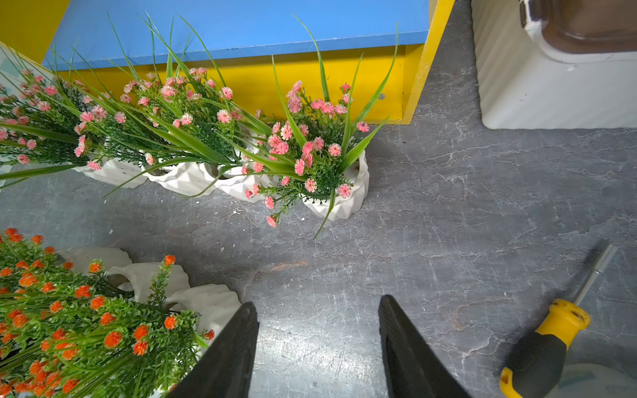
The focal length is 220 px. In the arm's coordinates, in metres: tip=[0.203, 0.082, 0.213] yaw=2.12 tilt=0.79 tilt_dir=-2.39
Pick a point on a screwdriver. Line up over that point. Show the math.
Screwdriver: pixel (531, 372)
Where the gripper would land: (346, 285)
Offset right in the picture ≈ 0.173 m
Offset up in the picture ≈ -0.066 m
Picture right, in the arm's axes = (cos(yaw), sin(yaw)) = (cos(2.12), sin(2.12)) = (-0.522, 0.853)
Picture up, in the arm's axes = (-sin(yaw), cos(yaw)) = (-0.853, -0.522)
Move = offset right × picture right + offset up × picture up = 0.173 × (-0.522, 0.853) + (-0.066) × (-0.853, -0.522) = (-0.034, 0.182) m
New position = tip + move = (0.203, 0.082) + (-0.034, 0.182) = (0.169, 0.264) m
Distance to move = √((-0.034)² + 0.182²) = 0.185 m
Lined up to begin with (within 0.02 m)? 0.185 ≥ 0.02, so no
